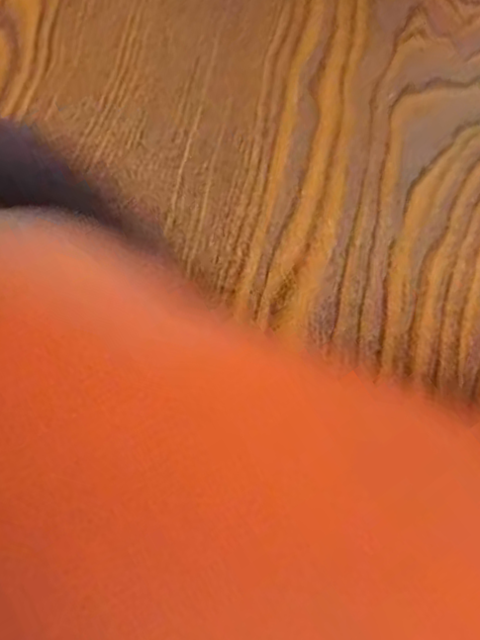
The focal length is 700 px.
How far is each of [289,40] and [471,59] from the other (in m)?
0.09

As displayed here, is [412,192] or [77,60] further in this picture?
[77,60]

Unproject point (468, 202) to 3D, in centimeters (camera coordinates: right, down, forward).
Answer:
(8.9, -4.6, 27.2)

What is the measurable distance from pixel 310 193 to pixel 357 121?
1.94 inches

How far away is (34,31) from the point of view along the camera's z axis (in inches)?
12.45

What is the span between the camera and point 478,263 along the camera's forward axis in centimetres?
25.6

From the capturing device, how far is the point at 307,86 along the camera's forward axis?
1.015 feet

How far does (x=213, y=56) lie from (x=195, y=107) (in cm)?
3.7

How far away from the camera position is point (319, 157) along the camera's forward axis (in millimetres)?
282

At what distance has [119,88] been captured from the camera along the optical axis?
0.30 meters

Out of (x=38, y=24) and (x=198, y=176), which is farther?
(x=38, y=24)

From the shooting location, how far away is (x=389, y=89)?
1.012 ft

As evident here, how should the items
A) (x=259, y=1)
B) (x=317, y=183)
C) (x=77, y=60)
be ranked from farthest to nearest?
(x=259, y=1) > (x=77, y=60) > (x=317, y=183)

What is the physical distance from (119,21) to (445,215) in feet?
0.58

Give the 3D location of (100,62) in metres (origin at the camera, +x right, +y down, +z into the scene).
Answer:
(-0.062, -0.115, 0.306)

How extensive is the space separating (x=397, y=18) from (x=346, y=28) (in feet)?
0.09

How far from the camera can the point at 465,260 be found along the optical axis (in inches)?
10.10

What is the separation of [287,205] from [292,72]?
0.274 ft

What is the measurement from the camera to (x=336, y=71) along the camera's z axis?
0.32m

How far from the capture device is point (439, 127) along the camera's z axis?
295 mm

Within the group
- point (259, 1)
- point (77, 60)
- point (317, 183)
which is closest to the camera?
point (317, 183)

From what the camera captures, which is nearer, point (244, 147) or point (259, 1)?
point (244, 147)

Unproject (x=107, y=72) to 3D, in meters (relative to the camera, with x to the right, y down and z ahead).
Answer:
(-0.059, -0.110, 0.304)
